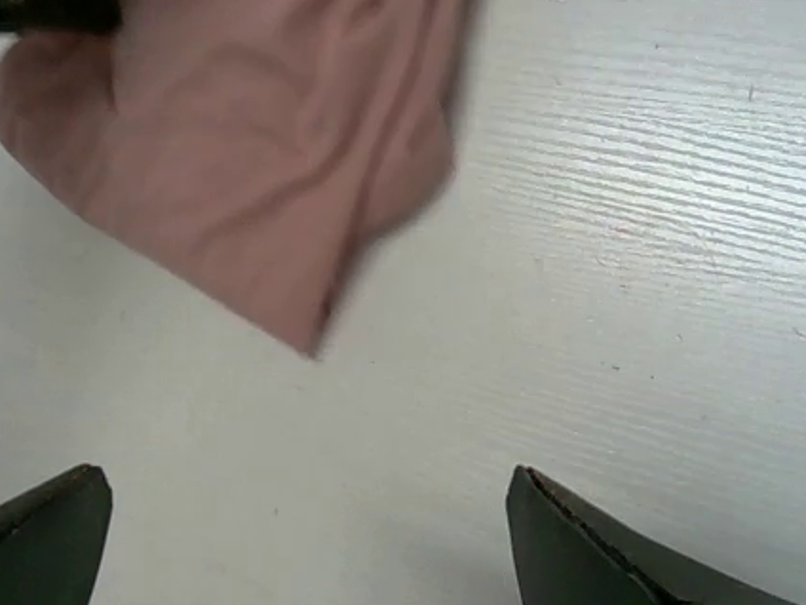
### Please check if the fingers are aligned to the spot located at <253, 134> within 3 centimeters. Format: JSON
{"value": false}

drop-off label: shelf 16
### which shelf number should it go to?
16

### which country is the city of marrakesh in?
marrakesh is in morocco.

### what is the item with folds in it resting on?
a whitish flat surface

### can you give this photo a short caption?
crumpled cloth on a pale surface

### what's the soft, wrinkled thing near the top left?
a pinkish piece of fabric

